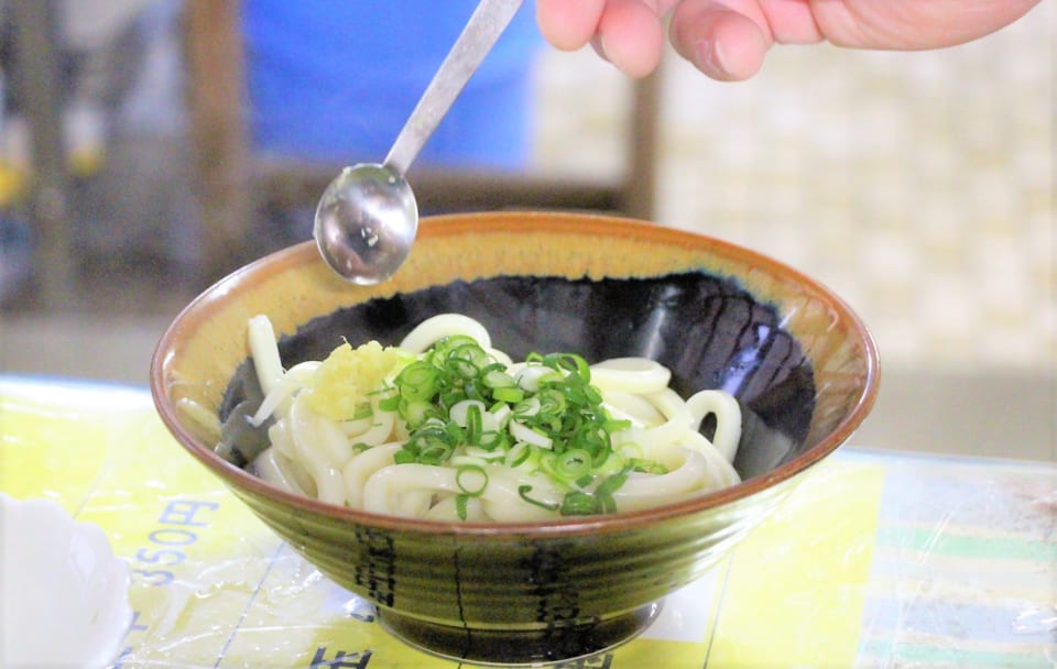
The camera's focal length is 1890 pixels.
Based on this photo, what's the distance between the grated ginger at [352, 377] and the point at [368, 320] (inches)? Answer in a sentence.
Taking depth into account, the grated ginger at [352, 377] and the point at [368, 320] are 2.2 in apart.
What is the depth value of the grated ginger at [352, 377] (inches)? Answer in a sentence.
Looking through the camera, the grated ginger at [352, 377] is about 19.3 in away.
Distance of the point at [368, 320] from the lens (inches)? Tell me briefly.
The point at [368, 320] sits 21.5 in from the camera.
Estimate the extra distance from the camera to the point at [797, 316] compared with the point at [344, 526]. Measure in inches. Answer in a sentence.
Depth-wise, the point at [797, 316] exceeds the point at [344, 526] by 3.4 in.
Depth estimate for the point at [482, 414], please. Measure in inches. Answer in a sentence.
The camera sees the point at [482, 414] at a depth of 18.9 in.
